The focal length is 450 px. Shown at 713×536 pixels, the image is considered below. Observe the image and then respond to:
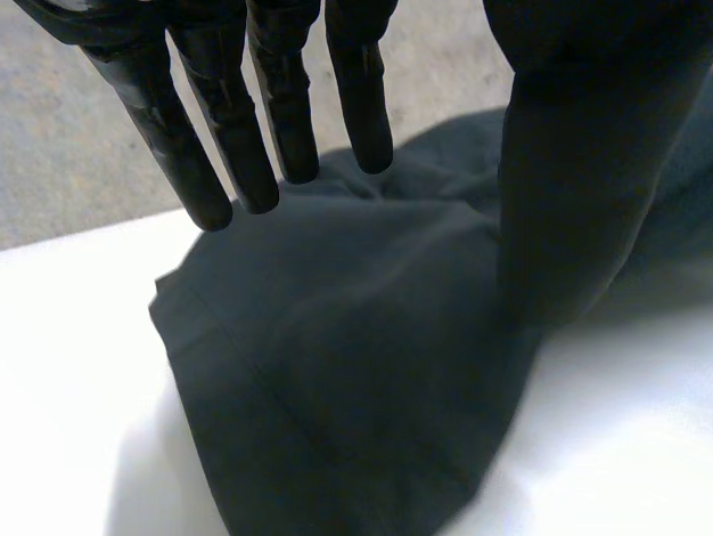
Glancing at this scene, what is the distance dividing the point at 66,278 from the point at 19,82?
26.8cm

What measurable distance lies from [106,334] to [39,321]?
8.9cm

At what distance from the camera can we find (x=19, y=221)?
0.595 metres

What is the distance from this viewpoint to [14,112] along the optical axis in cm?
56.3

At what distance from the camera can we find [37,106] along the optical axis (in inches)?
22.49

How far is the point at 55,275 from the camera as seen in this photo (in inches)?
20.08

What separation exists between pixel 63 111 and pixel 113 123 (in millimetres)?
58

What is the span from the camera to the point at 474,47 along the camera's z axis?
80.5 cm

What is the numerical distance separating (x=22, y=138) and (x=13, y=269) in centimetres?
17.5

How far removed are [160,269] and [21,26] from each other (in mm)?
352

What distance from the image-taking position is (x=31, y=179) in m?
0.589

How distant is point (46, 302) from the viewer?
46.1cm

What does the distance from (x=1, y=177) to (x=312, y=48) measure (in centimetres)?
46.4

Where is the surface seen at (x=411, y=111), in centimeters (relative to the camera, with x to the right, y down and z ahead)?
(9.7, -27.6, 78.9)

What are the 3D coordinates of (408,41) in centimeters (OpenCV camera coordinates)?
(8.7, -38.0, 75.1)

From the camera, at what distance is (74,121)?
59.1 centimetres

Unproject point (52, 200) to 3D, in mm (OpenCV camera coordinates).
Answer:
(-413, -92, 605)

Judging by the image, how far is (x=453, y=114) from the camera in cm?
82.4
